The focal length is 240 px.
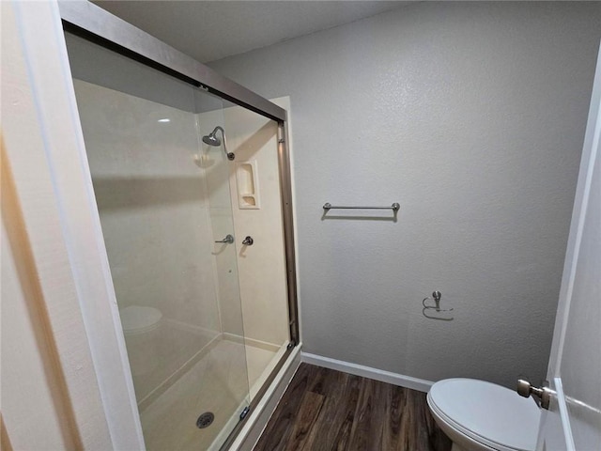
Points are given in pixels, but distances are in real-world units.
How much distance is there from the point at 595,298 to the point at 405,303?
1196 mm

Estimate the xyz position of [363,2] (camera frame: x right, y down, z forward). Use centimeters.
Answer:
(33, -115, 125)

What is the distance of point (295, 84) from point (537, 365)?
2185mm

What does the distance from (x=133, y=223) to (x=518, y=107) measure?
2.15 m

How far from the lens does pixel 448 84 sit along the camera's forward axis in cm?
127

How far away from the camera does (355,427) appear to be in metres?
1.41

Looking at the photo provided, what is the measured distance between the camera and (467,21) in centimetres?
120

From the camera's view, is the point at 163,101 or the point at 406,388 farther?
the point at 406,388

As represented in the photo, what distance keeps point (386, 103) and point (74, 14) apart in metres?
1.33

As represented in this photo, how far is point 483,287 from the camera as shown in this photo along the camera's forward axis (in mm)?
1384

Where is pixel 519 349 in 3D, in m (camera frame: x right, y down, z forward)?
(1.24, 0.70, 1.37)

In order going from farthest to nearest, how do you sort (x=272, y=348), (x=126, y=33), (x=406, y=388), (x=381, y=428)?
1. (x=272, y=348)
2. (x=406, y=388)
3. (x=381, y=428)
4. (x=126, y=33)

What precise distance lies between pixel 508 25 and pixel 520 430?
182 centimetres

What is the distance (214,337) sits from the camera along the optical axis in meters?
1.89

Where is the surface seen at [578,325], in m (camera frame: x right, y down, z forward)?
(0.58, 0.21, 0.51)

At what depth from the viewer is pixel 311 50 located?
149cm

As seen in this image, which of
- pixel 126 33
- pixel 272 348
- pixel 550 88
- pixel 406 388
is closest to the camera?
pixel 126 33

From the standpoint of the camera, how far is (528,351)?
4.46ft

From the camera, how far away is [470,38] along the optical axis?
3.96ft

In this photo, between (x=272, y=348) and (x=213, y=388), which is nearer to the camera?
(x=213, y=388)

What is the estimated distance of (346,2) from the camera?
125 cm

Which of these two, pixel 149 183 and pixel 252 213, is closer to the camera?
pixel 149 183

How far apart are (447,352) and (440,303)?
33 centimetres
